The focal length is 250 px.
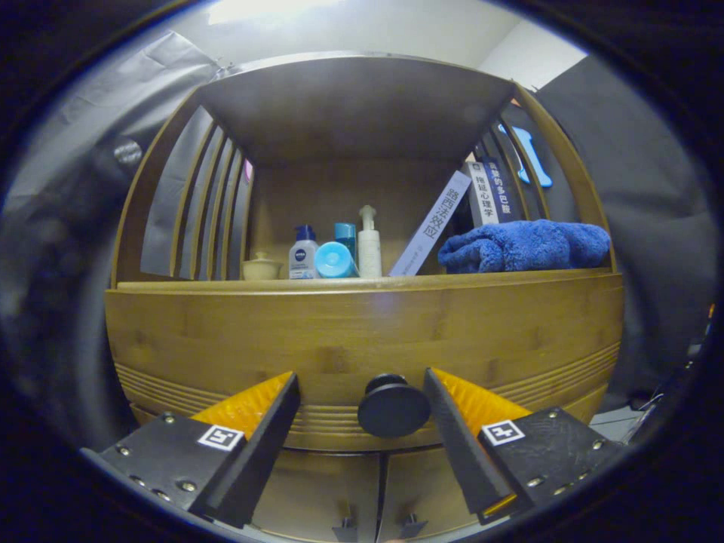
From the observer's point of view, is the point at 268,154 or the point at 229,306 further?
the point at 268,154

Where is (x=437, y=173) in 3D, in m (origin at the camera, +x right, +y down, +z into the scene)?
(0.195, -0.297, 0.578)

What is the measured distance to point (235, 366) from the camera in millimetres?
150

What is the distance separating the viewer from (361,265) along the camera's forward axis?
0.475m

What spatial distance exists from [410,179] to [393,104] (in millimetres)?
242

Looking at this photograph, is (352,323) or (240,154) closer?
(352,323)

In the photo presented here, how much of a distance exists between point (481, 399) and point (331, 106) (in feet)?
1.718

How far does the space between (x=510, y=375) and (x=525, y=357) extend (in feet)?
0.066

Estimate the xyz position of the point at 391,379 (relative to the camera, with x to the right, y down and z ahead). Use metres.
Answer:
(0.019, 0.080, 0.145)

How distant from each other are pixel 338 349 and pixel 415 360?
53 mm

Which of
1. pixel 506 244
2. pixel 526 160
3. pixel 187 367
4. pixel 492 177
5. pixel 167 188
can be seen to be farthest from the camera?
pixel 167 188

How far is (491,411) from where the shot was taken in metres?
0.085

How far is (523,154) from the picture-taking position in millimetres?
336

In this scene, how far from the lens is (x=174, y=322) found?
0.153 metres

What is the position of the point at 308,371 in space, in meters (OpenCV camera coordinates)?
(-0.036, 0.077, 0.151)

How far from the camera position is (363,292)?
158 millimetres

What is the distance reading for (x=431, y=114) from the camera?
389 mm

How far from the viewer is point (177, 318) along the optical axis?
0.154m

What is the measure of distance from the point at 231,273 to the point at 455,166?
2.041 feet

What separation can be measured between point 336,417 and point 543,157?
3.594 feet

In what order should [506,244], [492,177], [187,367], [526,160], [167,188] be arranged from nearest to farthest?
[187,367]
[506,244]
[526,160]
[492,177]
[167,188]

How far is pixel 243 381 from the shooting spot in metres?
0.149
